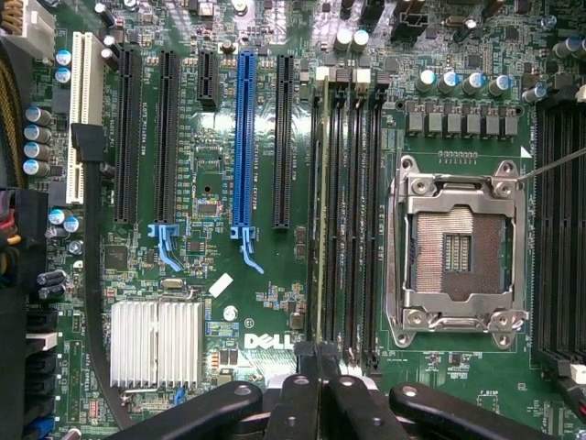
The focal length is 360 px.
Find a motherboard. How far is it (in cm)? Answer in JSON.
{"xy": [316, 164], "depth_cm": 19.2}
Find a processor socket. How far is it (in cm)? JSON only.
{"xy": [456, 226], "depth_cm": 19.3}
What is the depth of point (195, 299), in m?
0.191
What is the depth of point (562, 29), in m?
0.200
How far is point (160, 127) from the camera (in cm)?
18.5
